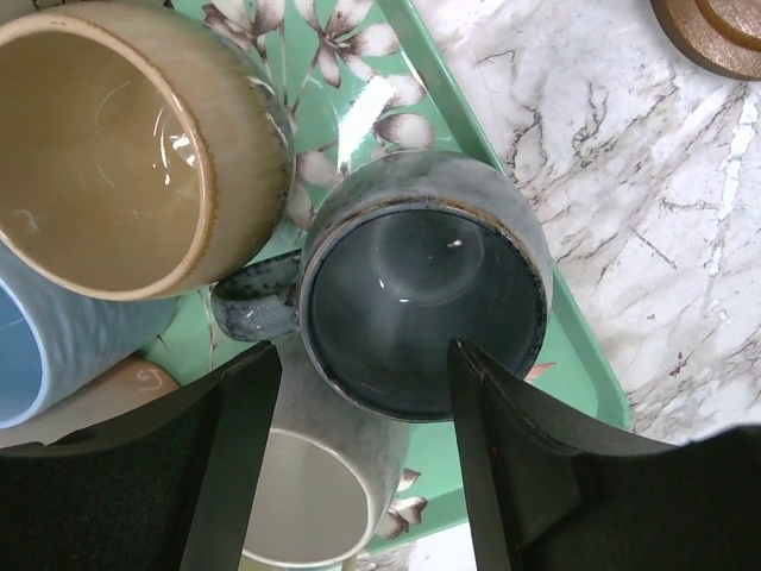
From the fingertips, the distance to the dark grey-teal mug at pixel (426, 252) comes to 9 cm.
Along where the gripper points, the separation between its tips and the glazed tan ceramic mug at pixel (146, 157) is 10 cm.
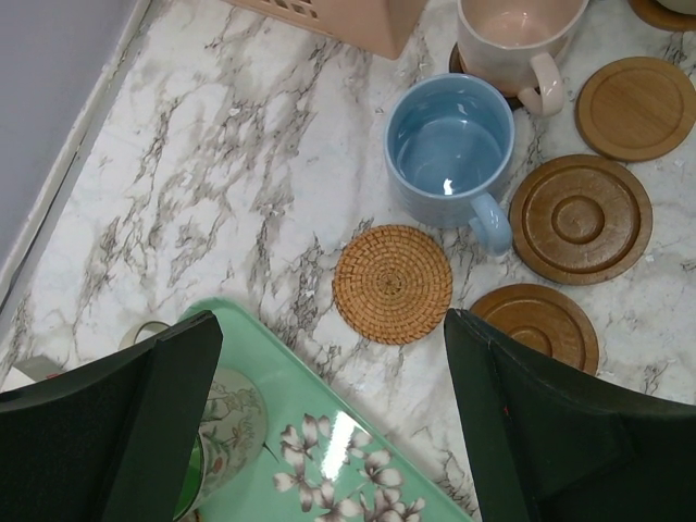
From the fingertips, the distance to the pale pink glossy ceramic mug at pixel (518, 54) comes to 25 cm.
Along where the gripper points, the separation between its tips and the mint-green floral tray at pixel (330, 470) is 2 cm.
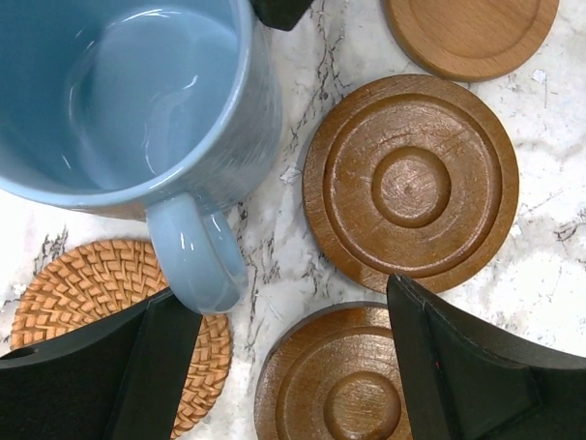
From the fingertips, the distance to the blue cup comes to 10 cm.
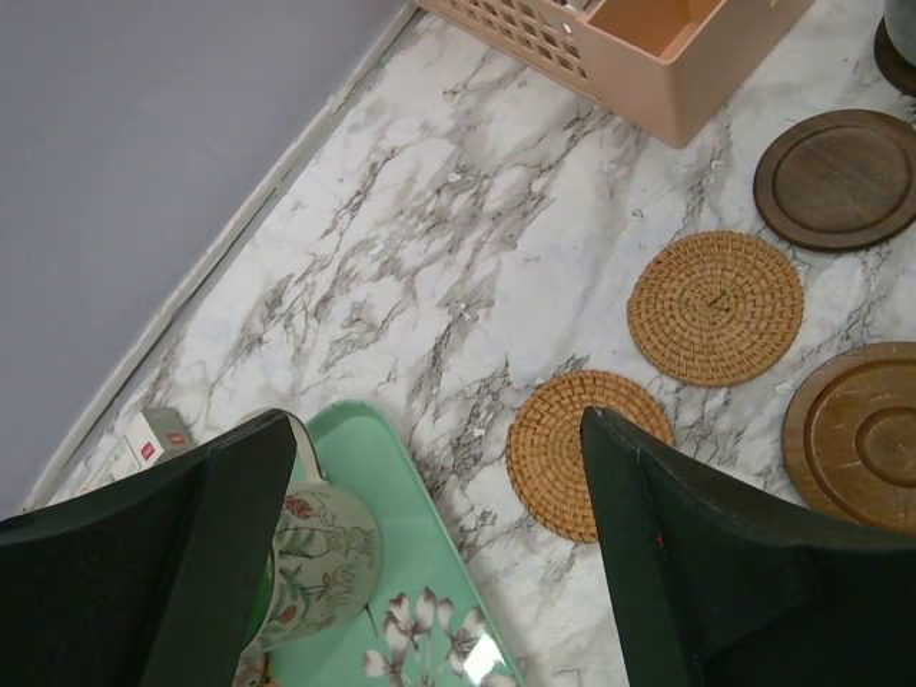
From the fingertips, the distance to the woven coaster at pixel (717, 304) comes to 26 cm.
